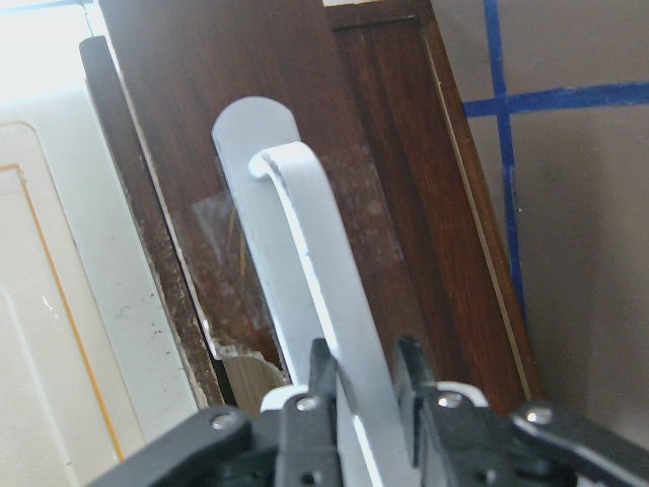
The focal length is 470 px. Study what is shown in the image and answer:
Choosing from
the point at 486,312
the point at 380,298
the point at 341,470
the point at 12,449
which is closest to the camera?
the point at 341,470

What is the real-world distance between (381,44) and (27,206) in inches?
8.15

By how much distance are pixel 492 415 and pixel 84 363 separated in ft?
0.635

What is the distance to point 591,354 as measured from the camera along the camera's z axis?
0.274 m

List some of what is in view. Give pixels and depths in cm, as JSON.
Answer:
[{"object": "drawer", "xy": [381, 152], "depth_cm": 27.8}, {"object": "white bar handle", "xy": [303, 254], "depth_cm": 13.6}]

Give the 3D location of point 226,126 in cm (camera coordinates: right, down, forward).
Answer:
(-3.6, -3.9, 16.0)

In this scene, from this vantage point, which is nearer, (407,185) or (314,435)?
(314,435)

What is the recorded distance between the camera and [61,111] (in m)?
0.223

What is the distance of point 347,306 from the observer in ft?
0.451

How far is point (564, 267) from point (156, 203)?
0.224 metres

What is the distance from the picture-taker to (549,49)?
0.232 metres

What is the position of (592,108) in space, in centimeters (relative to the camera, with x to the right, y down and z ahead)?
(12.2, -6.3, 22.2)

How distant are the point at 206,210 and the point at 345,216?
0.176ft

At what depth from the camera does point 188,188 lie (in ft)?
0.569

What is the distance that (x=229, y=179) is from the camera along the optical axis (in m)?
0.164

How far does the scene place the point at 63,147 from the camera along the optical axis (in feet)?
0.733

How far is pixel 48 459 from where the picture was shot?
22.1 cm

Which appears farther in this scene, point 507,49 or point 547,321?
point 547,321
